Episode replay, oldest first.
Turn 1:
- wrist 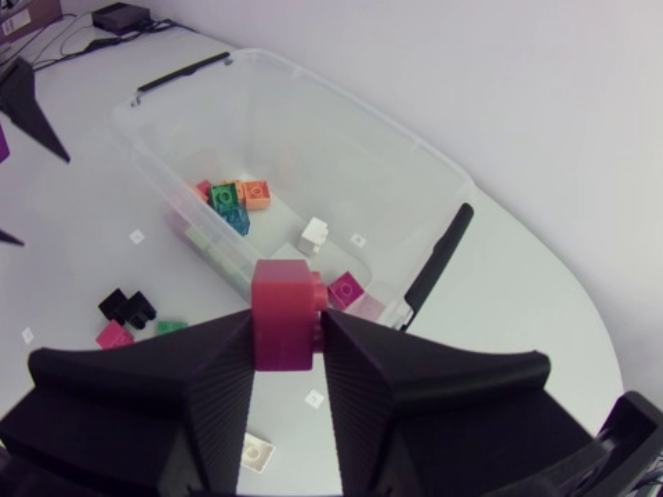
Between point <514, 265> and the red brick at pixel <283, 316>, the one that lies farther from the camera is point <514, 265>.
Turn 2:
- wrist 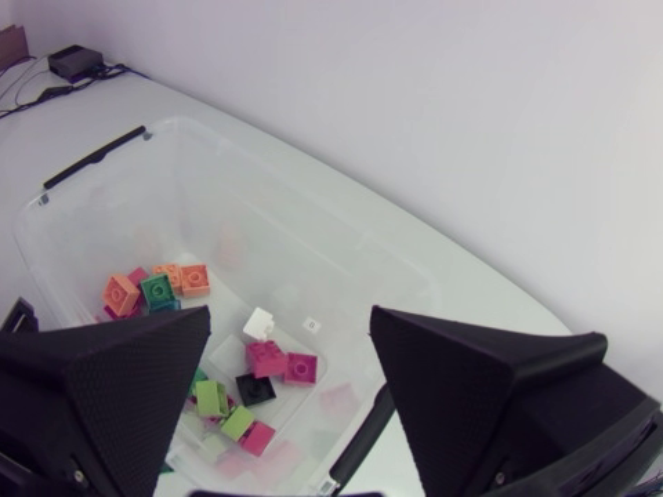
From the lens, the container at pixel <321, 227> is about 234 millimetres away.
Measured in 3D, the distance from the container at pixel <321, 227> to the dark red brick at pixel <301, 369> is 154 millimetres.
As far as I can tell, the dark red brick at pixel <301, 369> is 299 millimetres from the camera.
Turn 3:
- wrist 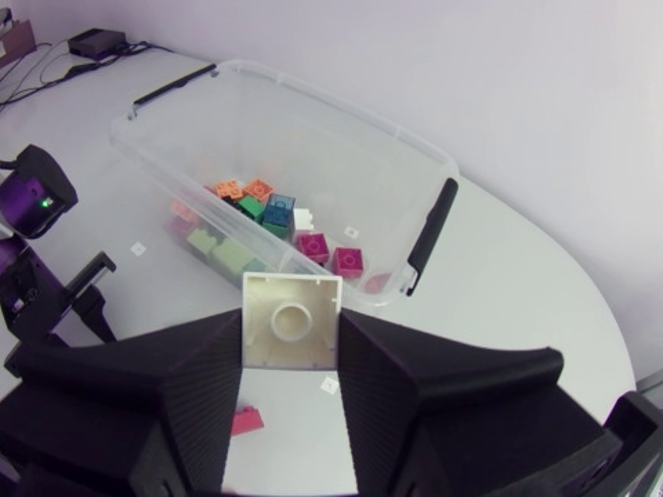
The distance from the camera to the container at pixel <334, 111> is 300 millimetres.
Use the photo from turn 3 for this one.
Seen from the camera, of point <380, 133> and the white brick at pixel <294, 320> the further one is point <380, 133>.
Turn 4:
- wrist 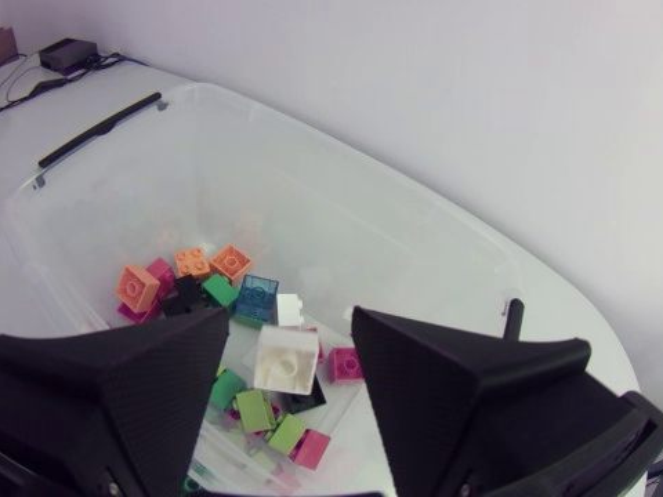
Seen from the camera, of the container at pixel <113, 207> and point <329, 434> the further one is point <329, 434>.
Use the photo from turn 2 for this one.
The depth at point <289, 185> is 231 millimetres.
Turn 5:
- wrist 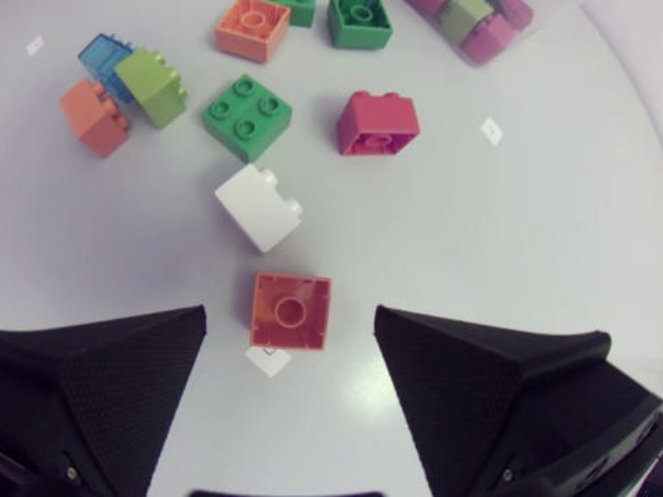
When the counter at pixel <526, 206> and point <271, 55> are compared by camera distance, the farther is the counter at pixel <526, 206>.
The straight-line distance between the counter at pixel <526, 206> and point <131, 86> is 243 millimetres.
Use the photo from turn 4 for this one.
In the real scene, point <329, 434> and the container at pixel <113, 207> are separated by 264 millimetres, point to point.
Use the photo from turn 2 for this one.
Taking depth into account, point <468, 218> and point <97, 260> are 517 millimetres apart.
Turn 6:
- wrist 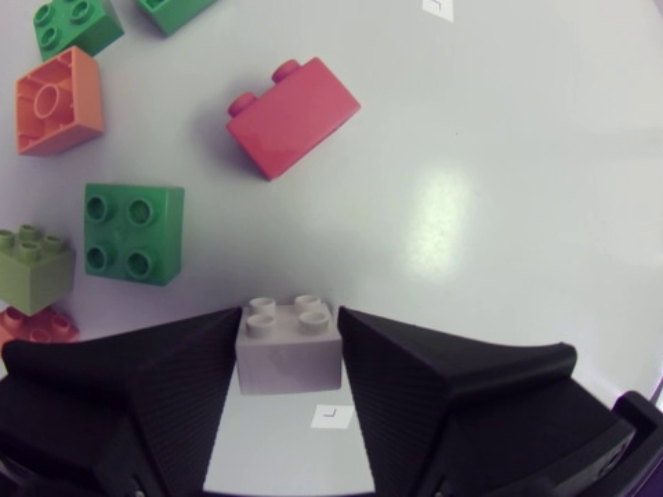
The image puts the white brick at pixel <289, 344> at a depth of 90 millimetres.
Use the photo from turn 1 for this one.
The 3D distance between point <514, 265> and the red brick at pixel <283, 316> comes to 484 millimetres.
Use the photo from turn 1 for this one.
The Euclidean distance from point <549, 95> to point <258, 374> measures 551 millimetres.
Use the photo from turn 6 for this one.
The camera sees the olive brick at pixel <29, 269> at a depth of 67 millimetres.
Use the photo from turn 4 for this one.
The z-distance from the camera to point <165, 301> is 247 millimetres.
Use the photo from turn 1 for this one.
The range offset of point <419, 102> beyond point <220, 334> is 430 millimetres.
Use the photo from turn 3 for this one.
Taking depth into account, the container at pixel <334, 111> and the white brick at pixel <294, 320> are 258 millimetres apart.
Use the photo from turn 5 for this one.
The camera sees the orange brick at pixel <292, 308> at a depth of 133 millimetres.
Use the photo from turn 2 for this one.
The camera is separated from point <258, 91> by 519 millimetres.
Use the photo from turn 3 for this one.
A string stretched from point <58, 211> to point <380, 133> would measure 298 millimetres.
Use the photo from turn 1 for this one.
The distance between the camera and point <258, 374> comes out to 296 millimetres.
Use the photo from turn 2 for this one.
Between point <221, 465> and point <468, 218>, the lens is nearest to point <221, 465>.
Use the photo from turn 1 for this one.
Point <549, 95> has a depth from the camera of 358 millimetres.
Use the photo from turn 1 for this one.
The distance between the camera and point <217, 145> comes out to 342 millimetres.
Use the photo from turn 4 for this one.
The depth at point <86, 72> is 506 millimetres.
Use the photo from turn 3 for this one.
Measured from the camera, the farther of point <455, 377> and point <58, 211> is point <58, 211>.
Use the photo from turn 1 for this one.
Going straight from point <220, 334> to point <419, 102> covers 549 millimetres.
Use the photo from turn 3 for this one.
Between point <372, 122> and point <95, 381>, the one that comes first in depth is point <95, 381>.
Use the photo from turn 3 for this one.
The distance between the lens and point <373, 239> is 381 millimetres.
